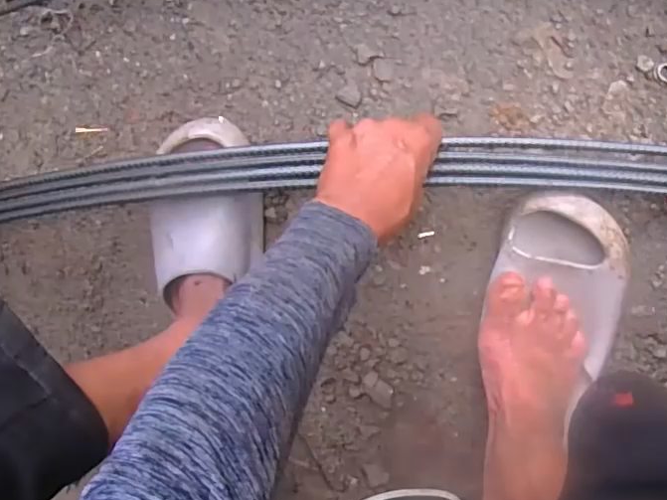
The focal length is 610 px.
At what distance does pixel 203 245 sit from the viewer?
55.1 cm

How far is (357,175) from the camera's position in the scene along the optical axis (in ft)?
1.455

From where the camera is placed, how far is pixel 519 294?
521 millimetres

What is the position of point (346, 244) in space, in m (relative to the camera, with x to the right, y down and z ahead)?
(0.009, -0.003, 0.395)

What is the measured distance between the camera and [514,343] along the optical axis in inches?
20.48

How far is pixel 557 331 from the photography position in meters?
0.526

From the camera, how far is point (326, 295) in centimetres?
37.3

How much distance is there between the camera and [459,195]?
57.2cm

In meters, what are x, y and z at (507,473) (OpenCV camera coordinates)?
(0.137, 0.182, 0.458)

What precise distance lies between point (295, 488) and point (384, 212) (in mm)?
380

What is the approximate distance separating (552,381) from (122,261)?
18.23 inches

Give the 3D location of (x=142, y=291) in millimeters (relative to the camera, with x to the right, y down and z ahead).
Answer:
(-213, 35, 649)

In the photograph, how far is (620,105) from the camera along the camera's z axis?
526 mm

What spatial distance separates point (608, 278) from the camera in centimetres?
50.2

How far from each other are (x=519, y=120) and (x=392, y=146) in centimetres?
16.6
